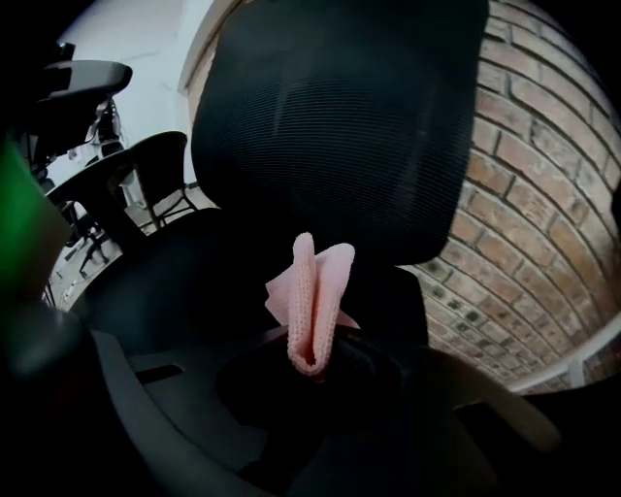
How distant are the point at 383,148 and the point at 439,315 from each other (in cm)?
47.9

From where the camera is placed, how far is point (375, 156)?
139mm

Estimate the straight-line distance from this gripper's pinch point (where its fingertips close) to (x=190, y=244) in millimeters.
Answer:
230

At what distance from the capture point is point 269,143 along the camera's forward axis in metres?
0.166

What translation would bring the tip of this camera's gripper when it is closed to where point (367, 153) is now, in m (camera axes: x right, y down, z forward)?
(0.068, -0.160, 0.034)

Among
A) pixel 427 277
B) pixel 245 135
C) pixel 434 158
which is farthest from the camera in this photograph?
pixel 427 277

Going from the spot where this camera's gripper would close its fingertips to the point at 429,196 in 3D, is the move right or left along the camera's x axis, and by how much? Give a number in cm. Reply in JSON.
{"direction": "right", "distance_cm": 13.8}

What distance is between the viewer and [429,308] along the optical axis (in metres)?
0.346

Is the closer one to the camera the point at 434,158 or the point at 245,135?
the point at 434,158

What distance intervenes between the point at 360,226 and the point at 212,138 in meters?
0.275

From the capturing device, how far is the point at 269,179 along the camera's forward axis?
0.650 ft

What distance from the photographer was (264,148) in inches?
6.76

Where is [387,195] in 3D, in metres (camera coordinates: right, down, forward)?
(0.088, -0.064, 0.155)

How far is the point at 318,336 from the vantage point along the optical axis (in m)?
0.085

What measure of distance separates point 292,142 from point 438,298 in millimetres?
476

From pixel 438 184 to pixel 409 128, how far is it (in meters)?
0.067

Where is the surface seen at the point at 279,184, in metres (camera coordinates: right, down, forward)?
(-0.046, -0.094, 0.198)

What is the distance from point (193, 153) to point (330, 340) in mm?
366

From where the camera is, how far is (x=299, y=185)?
0.626ft

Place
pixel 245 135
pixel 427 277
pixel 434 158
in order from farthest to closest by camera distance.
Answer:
1. pixel 427 277
2. pixel 245 135
3. pixel 434 158

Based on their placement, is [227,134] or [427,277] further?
[427,277]

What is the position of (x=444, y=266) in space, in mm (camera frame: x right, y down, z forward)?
(301, 37, 266)

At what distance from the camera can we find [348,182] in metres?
0.165

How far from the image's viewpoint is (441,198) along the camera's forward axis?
0.417ft

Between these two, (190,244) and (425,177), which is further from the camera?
(190,244)

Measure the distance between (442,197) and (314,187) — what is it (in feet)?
0.510
